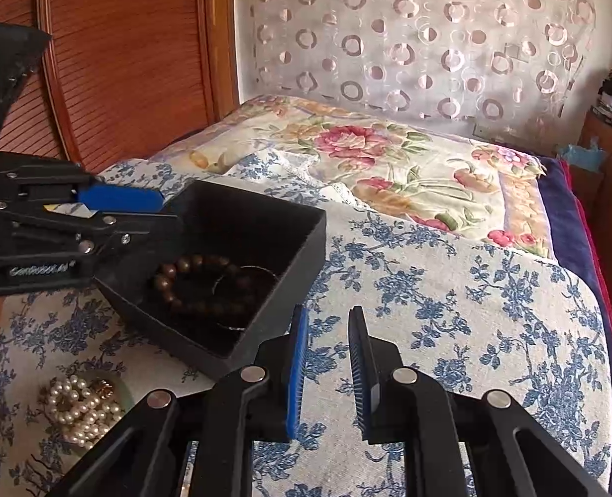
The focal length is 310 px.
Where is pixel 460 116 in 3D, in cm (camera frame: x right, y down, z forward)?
(98.8, -85.5, 166.1)

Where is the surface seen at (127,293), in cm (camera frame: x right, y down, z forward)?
(-14.3, 3.7, 21.4)

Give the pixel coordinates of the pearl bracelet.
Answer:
[79, 408]

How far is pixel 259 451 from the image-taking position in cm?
15.0

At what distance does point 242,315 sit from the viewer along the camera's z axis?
0.681ft

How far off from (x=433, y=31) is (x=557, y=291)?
184.9 centimetres

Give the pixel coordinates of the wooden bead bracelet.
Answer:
(201, 283)

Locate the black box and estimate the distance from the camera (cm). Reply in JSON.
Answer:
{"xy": [251, 224], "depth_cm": 24.9}

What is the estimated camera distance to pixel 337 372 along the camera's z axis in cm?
18.8

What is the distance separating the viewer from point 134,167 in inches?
16.17

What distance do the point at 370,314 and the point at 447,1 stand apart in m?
1.940

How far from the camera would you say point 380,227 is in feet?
0.950

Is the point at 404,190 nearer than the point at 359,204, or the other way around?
the point at 359,204

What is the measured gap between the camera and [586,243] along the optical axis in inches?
25.02

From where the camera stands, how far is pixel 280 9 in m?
1.622

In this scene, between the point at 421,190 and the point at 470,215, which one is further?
the point at 421,190

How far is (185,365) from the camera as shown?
0.192 meters

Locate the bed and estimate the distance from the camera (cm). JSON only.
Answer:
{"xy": [455, 293], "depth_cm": 22.8}

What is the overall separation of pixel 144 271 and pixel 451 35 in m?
1.967

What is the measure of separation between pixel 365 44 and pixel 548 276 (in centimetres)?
191.1

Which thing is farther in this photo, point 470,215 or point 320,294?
point 470,215
